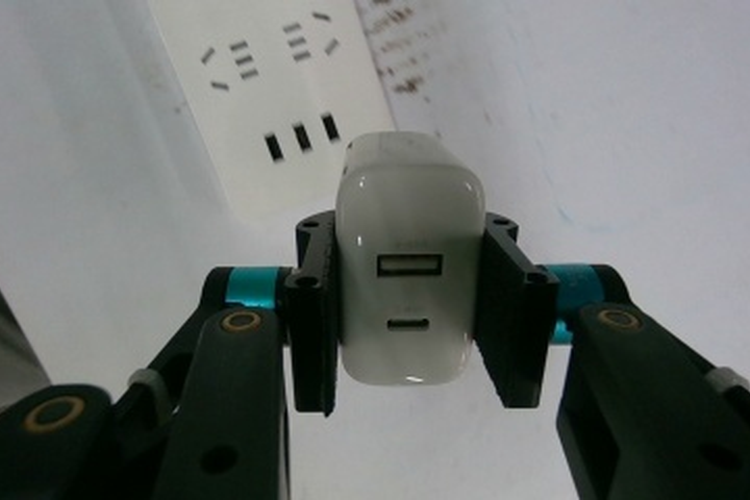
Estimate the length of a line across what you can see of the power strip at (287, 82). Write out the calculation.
Actual size ≈ 8.5 cm
Edges: (193, 114), (369, 55)
Size in pixels = √((369 - 193)² + (114 - 55)²) = 186 px
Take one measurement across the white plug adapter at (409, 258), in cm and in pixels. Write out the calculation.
Actual size ≈ 3.0 cm
Edges: (340, 258), (478, 258)
Size in pixels = 478 - 340 = 138 px
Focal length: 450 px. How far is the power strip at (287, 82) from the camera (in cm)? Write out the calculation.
Depth = focal length · actual size / size in pixels = 450 · 8.5 / 186 = 20.6 cm
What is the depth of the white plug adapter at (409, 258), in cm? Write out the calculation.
Depth = focal length · actual size / size in pixels = 450 · 3.0 / 138 = 9.8 cm
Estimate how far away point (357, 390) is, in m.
0.268
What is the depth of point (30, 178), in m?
0.226
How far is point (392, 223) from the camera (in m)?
0.095
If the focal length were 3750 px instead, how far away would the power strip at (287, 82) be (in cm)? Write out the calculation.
Depth = focal length · actual size / size in pixels = 3750 · 8.5 / 186 = 171.4 cm
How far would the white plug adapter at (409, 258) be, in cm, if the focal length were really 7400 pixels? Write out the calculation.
Depth = focal length · actual size / size in pixels = 7400 · 3.0 / 138 = 160.9 cm
